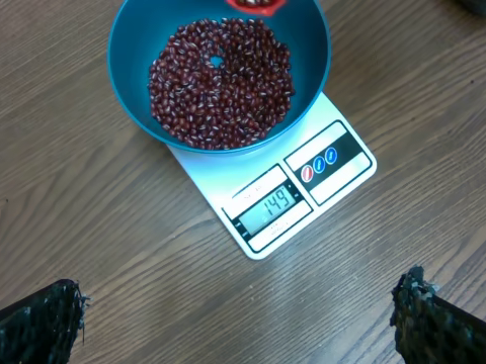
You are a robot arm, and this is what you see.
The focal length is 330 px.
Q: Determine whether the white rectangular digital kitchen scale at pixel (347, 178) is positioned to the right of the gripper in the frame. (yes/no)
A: Yes
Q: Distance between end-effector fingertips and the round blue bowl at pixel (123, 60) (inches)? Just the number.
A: 9.0
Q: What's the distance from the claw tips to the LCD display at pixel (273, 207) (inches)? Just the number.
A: 8.3
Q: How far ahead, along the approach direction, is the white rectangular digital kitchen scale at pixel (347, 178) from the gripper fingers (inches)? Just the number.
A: 8.2
